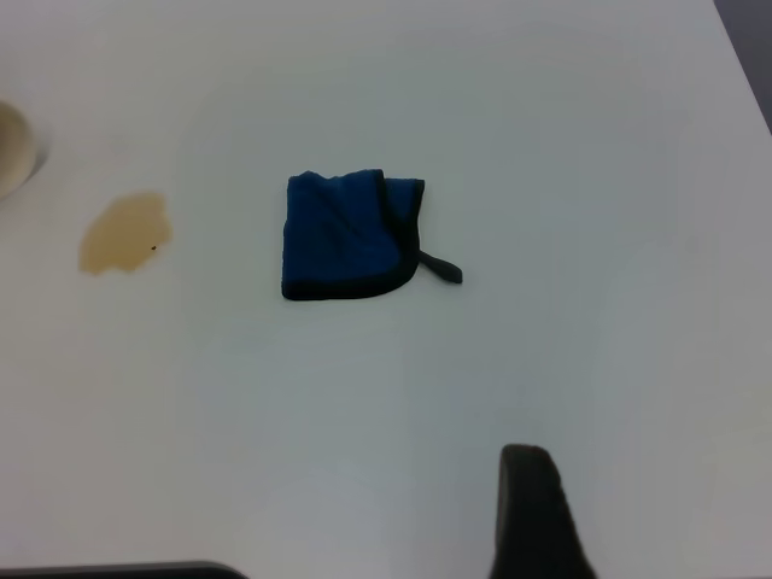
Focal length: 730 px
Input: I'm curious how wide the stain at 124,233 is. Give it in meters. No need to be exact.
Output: 0.07
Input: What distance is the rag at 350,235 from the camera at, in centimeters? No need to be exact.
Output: 58
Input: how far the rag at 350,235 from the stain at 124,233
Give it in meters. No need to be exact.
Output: 0.18
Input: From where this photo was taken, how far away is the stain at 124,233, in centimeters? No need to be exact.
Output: 60
